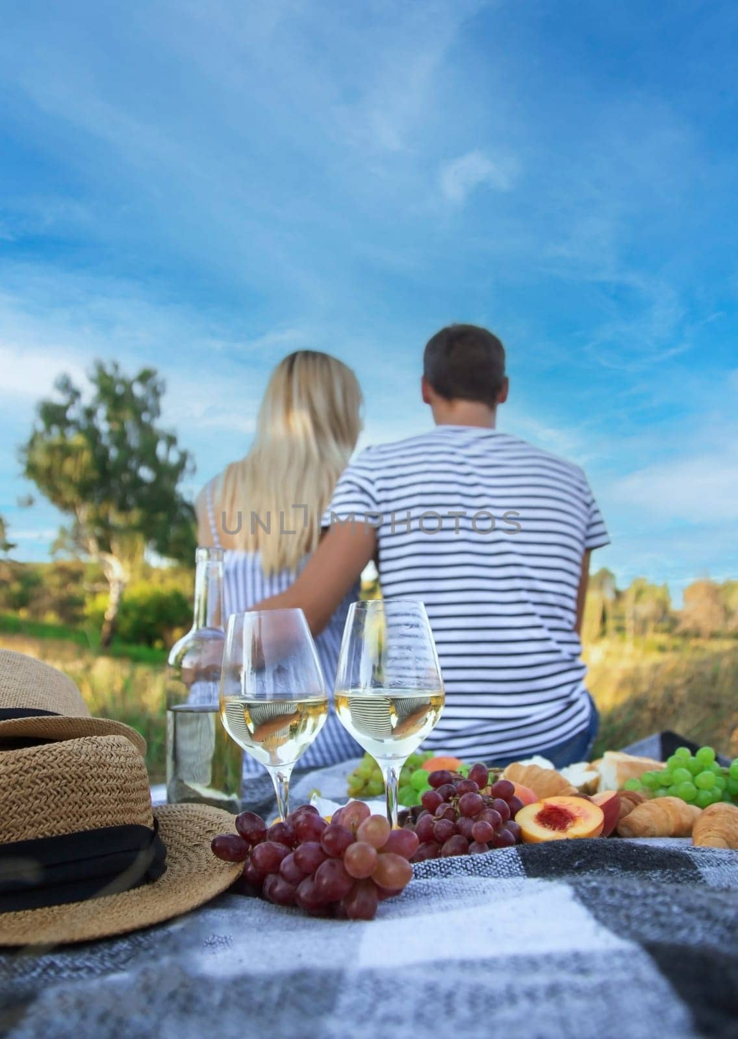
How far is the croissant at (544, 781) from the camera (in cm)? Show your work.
Opposite edges: (502, 773), (578, 793)
True size: about 10.2 cm
Size in the image = sqrt((578 - 502)^2 + (793 - 773)^2) = 79 px
Focal length: about 870 px
Distance from the camera = focal length * true size / size in the image = 870 * 10.2 / 79 = 112.3 cm
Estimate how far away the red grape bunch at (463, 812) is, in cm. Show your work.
Opposite edges: (404, 826), (518, 826)
True size: about 12.0 cm
Size in the image = 518 - 404 = 114 px
Distance from the camera = focal length * true size / size in the image = 870 * 12.0 / 114 = 91.6 cm
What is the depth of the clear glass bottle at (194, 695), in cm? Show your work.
Opposite edges: (204, 548), (204, 803)
True size: about 37.7 cm
Size in the image = 803 - 548 = 255 px
Distance from the camera = focal length * true size / size in the image = 870 * 37.7 / 255 = 128.6 cm
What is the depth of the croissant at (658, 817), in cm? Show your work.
Opposite edges: (621, 818), (698, 817)
True size: about 9.4 cm
Size in the image = sqrt((698 - 621)^2 + (818 - 817)^2) = 77 px
Distance from the camera = focal length * true size / size in the image = 870 * 9.4 / 77 = 106.2 cm
